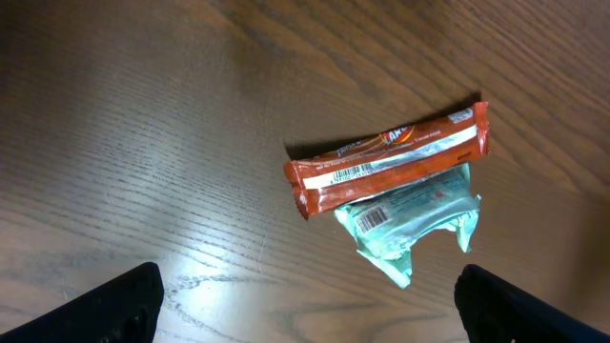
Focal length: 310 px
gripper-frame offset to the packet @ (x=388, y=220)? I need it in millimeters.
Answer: right: 64, down: 70, forward: 133
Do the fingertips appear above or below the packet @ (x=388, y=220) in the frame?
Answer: Below.
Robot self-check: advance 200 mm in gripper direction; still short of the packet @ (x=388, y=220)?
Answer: No.
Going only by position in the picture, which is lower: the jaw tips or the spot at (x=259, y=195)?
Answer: The jaw tips.
